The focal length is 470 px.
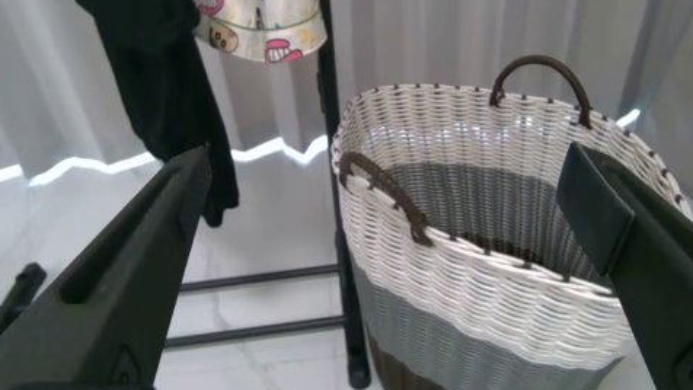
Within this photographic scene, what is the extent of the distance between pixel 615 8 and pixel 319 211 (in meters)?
0.97

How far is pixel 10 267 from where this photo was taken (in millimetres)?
1099

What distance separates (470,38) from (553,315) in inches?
38.77

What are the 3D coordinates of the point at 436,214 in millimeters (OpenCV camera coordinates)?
(170, 36, 885)

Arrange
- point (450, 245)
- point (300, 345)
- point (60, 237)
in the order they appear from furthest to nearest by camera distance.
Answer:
point (60, 237) > point (300, 345) > point (450, 245)

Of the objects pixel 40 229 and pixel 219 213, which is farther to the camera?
pixel 40 229

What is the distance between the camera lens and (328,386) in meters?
0.84

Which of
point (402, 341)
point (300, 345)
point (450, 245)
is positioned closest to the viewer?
point (450, 245)

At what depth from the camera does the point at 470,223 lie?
0.87m

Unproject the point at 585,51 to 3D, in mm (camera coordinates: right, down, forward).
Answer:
(687, -411, 1305)

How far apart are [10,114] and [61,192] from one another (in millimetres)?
257

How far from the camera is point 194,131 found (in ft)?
2.06

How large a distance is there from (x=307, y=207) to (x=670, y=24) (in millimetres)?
1109

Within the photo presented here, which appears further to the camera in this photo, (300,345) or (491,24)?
(491,24)

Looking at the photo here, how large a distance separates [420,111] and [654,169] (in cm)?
36.1

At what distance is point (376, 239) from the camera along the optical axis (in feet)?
1.85

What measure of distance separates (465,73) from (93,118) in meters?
1.06

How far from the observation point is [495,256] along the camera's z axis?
1.494 ft

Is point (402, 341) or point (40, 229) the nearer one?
point (402, 341)

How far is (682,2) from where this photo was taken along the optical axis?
1.20 meters

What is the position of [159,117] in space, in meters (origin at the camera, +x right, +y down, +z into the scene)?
(-0.248, -0.104, 0.619)

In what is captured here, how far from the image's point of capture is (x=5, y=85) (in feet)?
4.04

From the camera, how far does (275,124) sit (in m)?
1.39
